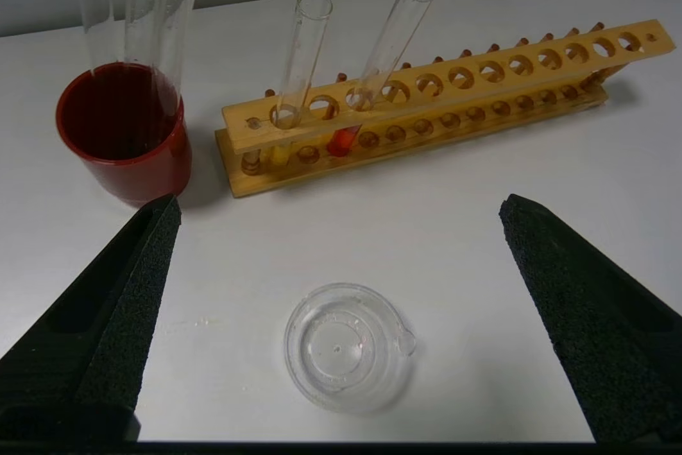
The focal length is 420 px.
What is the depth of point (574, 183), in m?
0.42
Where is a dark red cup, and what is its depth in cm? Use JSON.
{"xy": [138, 163], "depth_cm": 26.8}
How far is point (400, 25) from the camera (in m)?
0.23
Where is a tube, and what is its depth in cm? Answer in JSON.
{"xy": [409, 20], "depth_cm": 23.1}
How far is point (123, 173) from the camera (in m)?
0.28
